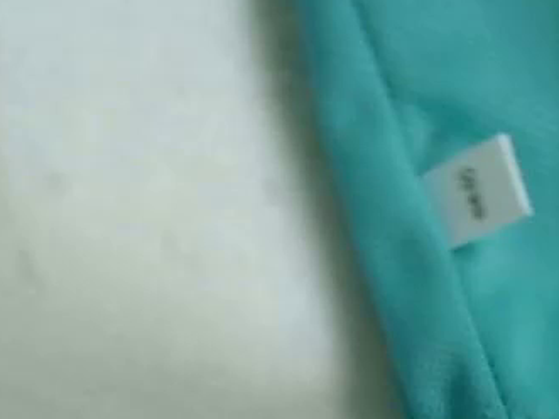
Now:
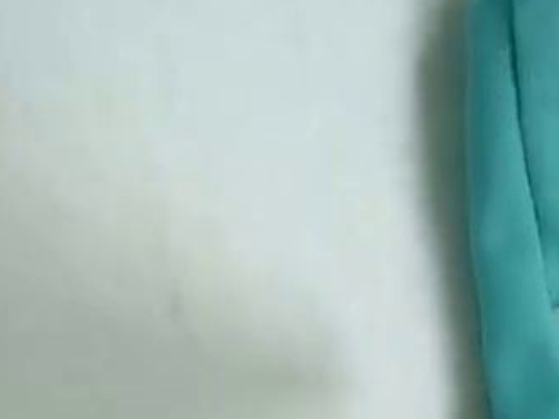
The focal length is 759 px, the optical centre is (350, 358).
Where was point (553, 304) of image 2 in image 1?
[416, 173]
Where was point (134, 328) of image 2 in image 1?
out of view
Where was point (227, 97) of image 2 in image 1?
[19, 8]
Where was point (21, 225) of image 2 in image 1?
out of view
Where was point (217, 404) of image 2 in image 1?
[78, 347]
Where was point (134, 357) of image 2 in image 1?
out of view
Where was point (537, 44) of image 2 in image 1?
out of view
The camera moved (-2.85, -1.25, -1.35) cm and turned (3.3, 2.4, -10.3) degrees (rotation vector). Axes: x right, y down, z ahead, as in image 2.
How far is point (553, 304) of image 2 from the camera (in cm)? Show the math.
Match in image 1: (416, 173)
Lens distortion: small
Without the rotation = (416, 173) rotated by (-3.3, -2.4, 10.3) degrees = (411, 231)
Shift in x = 411 − 553 = -142 px
Pixels from centre = 411 − 350 = 61 px
Depth = (focal length × move right − pixels from centre × move ahead) ÷ shift = (759 × (-2.85) − 61 × (-1.35)) ÷ (-142) = (-2163.15 − (-82.35)) ÷ (-142) = -2080.8 ÷ (-142) = 14.7 cm
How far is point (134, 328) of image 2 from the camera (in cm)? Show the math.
Match in image 1: out of view, so can't triangulate
Depth by eye ≈ 14.9 cm
